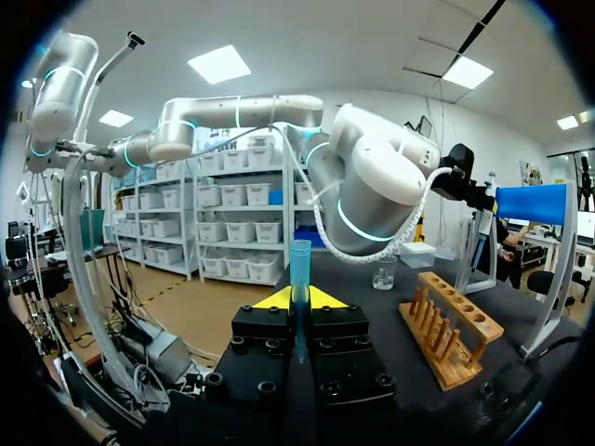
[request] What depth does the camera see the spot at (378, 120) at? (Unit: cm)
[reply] 27.6 centimeters.
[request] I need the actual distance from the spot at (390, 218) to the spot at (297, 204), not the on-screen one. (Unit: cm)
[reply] 179.2 centimeters.
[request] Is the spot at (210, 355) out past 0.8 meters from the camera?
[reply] Yes.
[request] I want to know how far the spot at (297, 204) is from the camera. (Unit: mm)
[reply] 2015 millimeters.
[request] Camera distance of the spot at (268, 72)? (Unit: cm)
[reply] 194.3 centimeters.
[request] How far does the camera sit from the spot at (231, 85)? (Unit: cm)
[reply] 215.7 centimeters.
